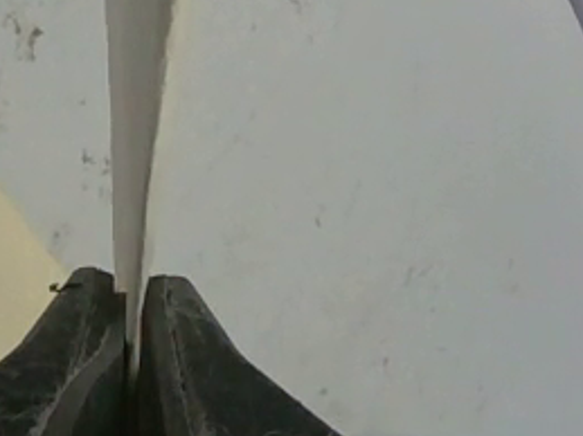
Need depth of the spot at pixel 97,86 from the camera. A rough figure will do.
41cm, roughly.
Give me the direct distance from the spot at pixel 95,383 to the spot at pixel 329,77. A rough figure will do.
Around 43cm.
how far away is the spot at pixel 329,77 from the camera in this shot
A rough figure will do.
Depth: 51cm.
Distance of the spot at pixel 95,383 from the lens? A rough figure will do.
About 10cm.
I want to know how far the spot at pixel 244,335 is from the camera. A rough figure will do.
47cm or so.
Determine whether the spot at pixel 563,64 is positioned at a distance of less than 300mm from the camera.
Nope.
